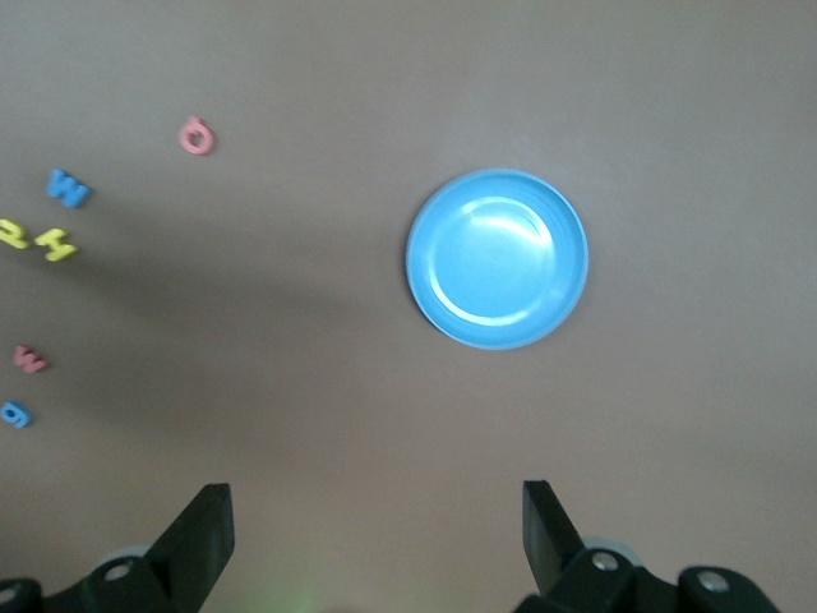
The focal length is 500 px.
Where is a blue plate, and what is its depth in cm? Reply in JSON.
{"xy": [497, 258], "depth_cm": 56.3}
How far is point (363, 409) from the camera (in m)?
0.609
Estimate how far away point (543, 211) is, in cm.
54.7
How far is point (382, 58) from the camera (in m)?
0.525
